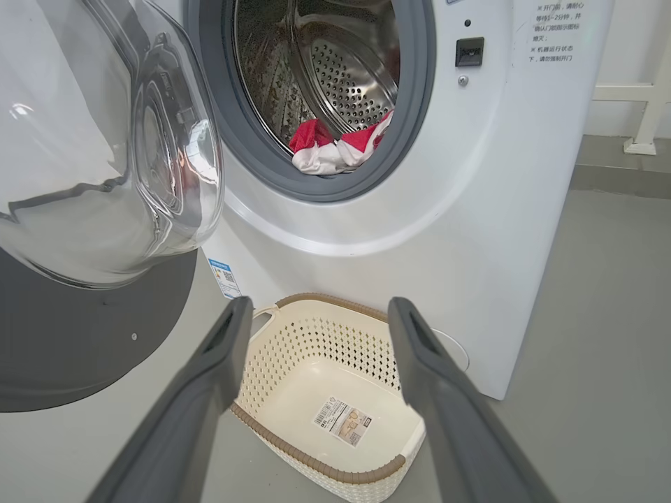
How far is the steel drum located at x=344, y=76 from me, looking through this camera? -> Approx. 0.765 meters.
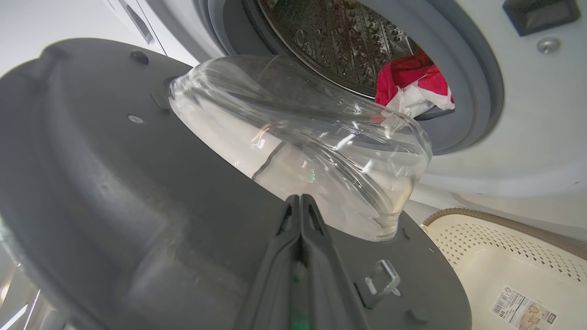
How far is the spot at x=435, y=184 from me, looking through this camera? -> Approx. 0.402 meters.
